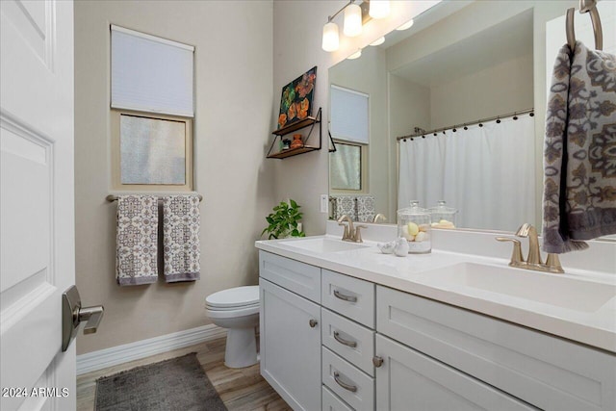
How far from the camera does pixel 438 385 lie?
2.70ft

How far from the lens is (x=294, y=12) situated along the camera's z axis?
242 cm

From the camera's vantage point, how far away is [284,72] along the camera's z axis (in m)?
2.57

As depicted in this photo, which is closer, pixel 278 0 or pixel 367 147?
pixel 367 147

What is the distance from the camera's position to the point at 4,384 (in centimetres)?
31

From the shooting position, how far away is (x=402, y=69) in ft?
5.35

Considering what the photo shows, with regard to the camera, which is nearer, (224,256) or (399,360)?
(399,360)

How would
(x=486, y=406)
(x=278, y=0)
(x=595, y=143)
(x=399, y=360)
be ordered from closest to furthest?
(x=595, y=143)
(x=486, y=406)
(x=399, y=360)
(x=278, y=0)

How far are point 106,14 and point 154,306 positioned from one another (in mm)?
2082

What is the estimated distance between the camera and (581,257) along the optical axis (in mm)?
973

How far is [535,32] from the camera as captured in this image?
1135 mm

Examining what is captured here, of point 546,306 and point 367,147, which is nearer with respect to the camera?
point 546,306

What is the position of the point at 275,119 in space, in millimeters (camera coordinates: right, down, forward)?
(-295, -783, 2719)

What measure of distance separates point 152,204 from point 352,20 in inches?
70.5

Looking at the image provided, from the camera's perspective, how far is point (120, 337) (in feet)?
6.88

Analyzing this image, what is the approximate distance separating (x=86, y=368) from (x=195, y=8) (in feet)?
8.99

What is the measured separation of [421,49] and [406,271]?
1.19 metres

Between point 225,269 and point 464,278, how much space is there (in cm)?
190

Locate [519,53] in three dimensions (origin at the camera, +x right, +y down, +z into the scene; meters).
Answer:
(0.84, -0.60, 1.18)

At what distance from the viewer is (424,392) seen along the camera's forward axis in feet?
2.80

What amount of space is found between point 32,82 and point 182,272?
6.56 feet

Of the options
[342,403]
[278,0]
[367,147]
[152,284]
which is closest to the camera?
[342,403]

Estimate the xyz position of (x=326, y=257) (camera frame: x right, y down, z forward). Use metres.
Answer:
(0.08, 0.22, 1.25)
